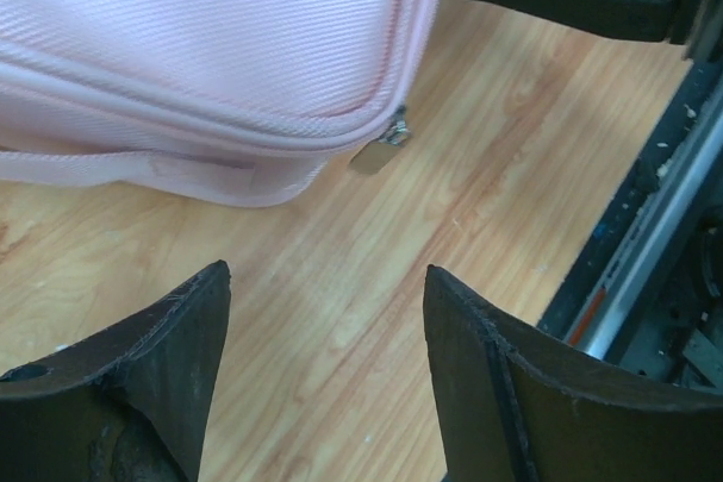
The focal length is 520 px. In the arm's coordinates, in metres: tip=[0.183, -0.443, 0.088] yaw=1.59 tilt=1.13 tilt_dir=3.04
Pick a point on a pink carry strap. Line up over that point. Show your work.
Pink carry strap: pixel (143, 167)
Where the gripper would land: (279, 295)
Error right in the image ~ -0.056 m
Error up in the image ~ 0.043 m
Image right, in the arm's axes = (cos(yaw), sin(yaw)) = (cos(1.59), sin(1.59)) = (-0.019, 1.000)
Image up, in the arm's axes = (-sin(yaw), cos(yaw)) = (-1.000, -0.019)
Move = error right * image right + error up * image up = -0.056 * (-0.019, 1.000) + 0.043 * (-1.000, -0.019) = (-0.042, -0.057) m
Goal = tip + move = (0.183, -0.443) + (-0.042, -0.057) = (0.141, -0.500) m
Distance to move = sqrt((-0.042)**2 + (-0.057)**2) = 0.071 m
Lined up to begin with (within 0.02 m)? 0.071 >= 0.02, so no
